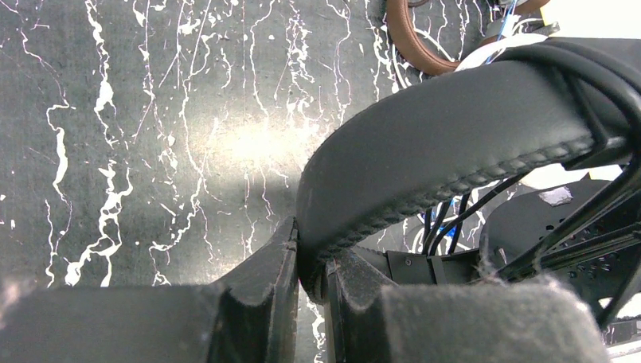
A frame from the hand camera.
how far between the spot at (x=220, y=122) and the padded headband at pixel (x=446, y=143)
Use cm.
30 cm
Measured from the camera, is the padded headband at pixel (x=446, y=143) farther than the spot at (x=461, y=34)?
No
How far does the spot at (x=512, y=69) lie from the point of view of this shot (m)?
0.08 m
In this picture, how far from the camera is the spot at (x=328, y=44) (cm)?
38 cm
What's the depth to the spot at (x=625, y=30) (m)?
0.42 m
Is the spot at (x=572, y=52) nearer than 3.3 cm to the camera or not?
No
